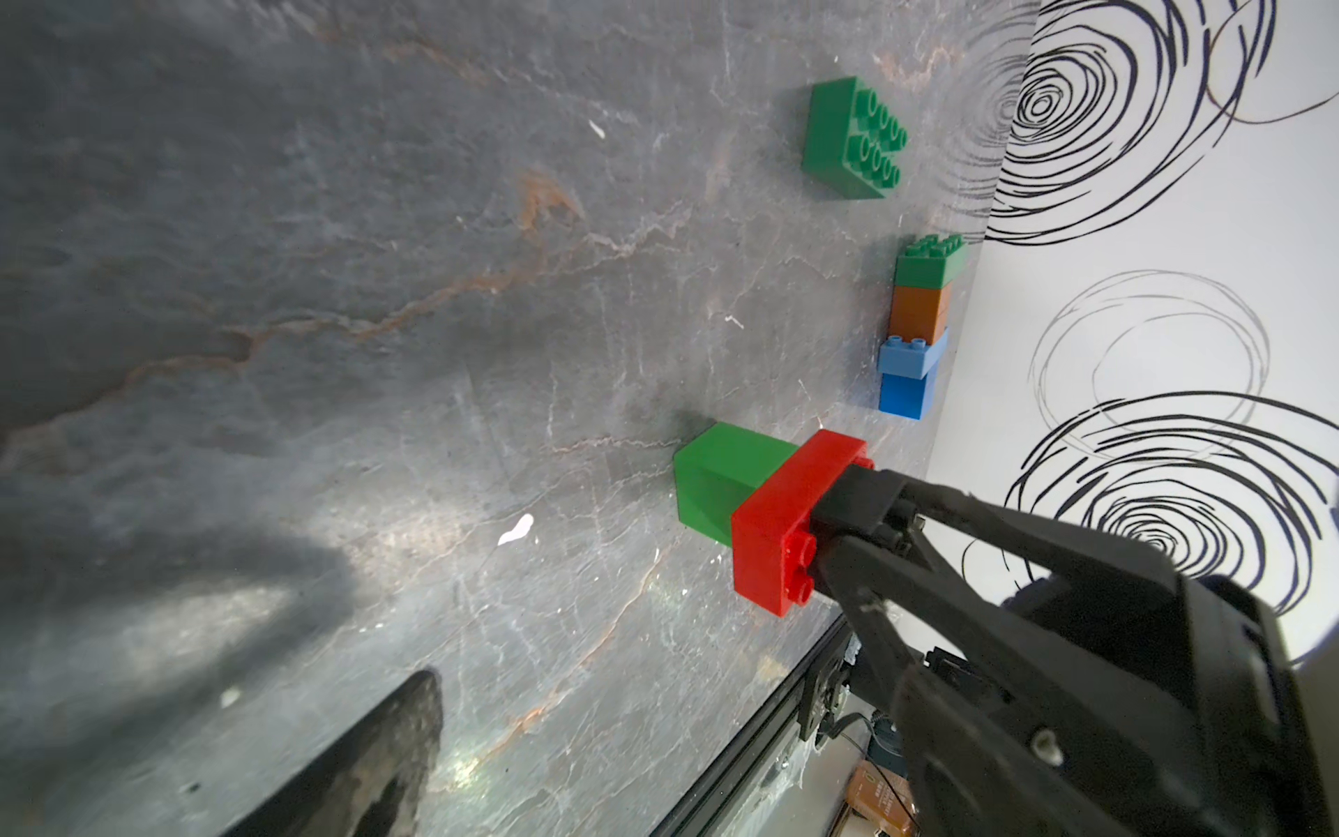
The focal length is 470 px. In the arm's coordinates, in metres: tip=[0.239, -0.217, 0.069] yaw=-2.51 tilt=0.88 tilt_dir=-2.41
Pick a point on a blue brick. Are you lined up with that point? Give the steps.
Blue brick: at (904, 358)
Going straight down, the gripper lands at: (498, 560)
Error right in the picture ≈ 0.317 m
Error up in the picture ≈ -0.009 m (measured parallel to the ground, though from here the point appears above the landing spot)
Picture right, in the arm's axes = (cos(yaw), sin(yaw)) = (cos(-2.51), sin(-2.51)) = (-0.807, -0.590)
Picture up, in the arm's axes = (-sin(yaw), cos(yaw)) = (0.590, -0.807)
Move = error right × picture right + error up × picture up = 0.317 × (-0.807, -0.590) + (-0.009) × (0.590, -0.807) = (-0.261, -0.180) m
Goal = tip + move = (0.239, -0.217) + (-0.261, -0.180) = (-0.022, -0.397) m
Length of the move = √((-0.261)² + (-0.180)²) = 0.317 m
Lined up (within 0.02 m)? 0.317 ≥ 0.02, so no
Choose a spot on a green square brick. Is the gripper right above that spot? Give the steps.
Green square brick: at (932, 259)
Going straight down, the gripper lands at: (498, 560)
Error right in the picture ≈ 0.327 m
Error up in the picture ≈ 0.056 m
Picture right, in the arm's axes = (cos(yaw), sin(yaw)) = (cos(-2.51), sin(-2.51)) = (-0.807, -0.590)
Picture up, in the arm's axes = (-sin(yaw), cos(yaw)) = (0.590, -0.807)
Move = error right × picture right + error up × picture up = 0.327 × (-0.807, -0.590) + 0.056 × (0.590, -0.807) = (-0.231, -0.238) m
Goal = tip + move = (0.239, -0.217) + (-0.231, -0.238) = (0.008, -0.455) m
Length of the move = √((-0.231)² + (-0.238)²) = 0.332 m
Lined up (within 0.02 m)? 0.332 ≥ 0.02, so no
